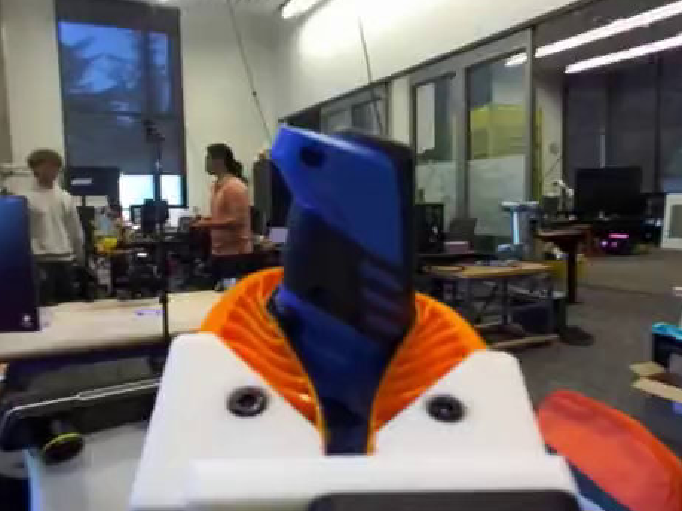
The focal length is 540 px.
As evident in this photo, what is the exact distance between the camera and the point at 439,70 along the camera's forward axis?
621.5cm

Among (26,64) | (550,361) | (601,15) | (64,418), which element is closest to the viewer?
(64,418)

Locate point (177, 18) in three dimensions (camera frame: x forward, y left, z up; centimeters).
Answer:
(674.9, 204.1, 296.4)

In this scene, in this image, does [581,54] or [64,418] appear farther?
[581,54]

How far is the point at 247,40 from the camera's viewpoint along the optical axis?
23.859 feet

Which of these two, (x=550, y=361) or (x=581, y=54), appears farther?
(x=581, y=54)

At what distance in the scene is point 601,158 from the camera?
21.790 feet

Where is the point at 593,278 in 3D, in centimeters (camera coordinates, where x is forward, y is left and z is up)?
(697.8, -323.1, -29.4)

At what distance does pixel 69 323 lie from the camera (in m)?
2.369

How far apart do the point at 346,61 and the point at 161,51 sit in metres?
2.289

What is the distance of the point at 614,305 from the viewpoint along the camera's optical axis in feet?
21.136

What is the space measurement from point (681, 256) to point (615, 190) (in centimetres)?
116.4

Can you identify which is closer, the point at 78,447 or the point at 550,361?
the point at 78,447

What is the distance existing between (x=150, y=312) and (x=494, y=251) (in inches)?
137.92

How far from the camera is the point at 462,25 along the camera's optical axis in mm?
5536

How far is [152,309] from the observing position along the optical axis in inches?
105.11

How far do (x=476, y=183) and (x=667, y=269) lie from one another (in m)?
2.720

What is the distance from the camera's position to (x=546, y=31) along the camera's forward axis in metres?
5.375

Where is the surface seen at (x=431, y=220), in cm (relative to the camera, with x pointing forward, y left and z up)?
(488.8, -81.3, 31.5)

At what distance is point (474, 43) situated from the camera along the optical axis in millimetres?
5512

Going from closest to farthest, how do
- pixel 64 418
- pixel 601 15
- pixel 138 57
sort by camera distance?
pixel 64 418 < pixel 601 15 < pixel 138 57

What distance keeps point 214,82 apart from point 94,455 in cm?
729.9

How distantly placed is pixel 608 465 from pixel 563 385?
345.8 centimetres
